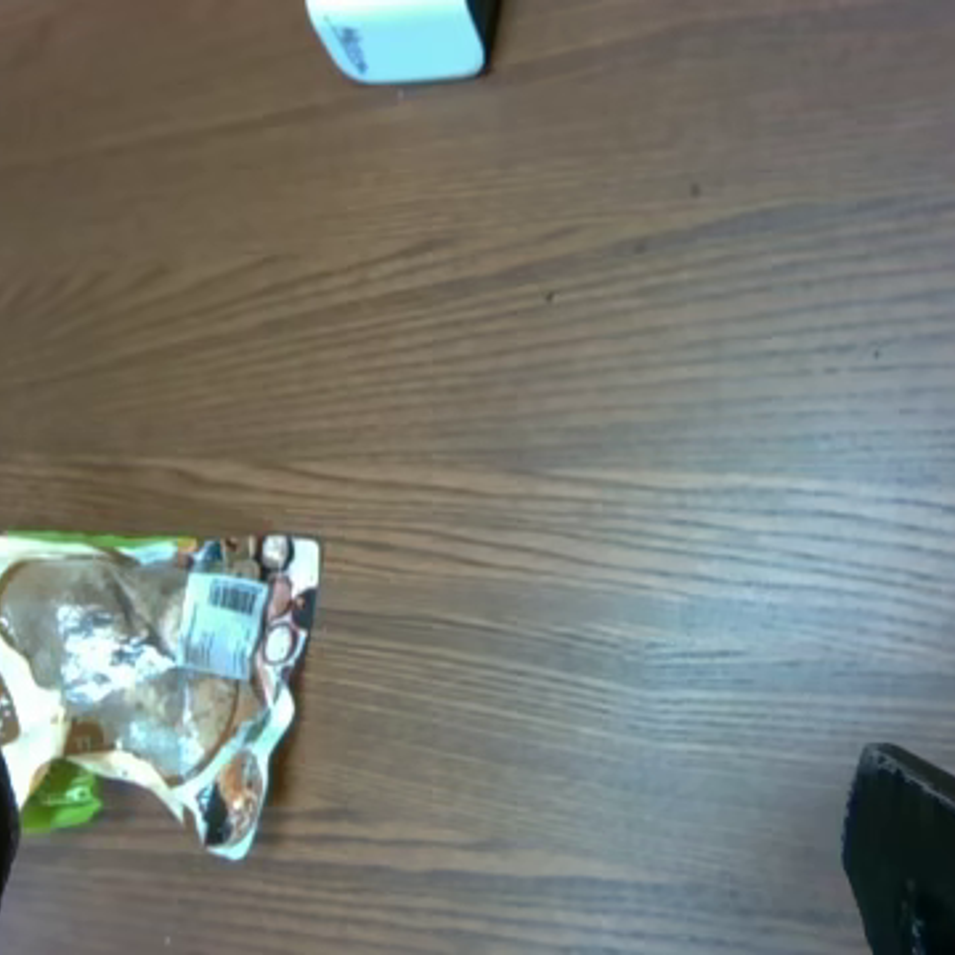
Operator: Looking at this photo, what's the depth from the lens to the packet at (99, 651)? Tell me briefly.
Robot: Depth: 442 mm.
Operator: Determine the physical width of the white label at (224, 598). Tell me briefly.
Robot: 41 mm, roughly.
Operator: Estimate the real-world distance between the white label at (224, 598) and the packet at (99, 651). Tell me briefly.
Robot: It comes to 70 mm.
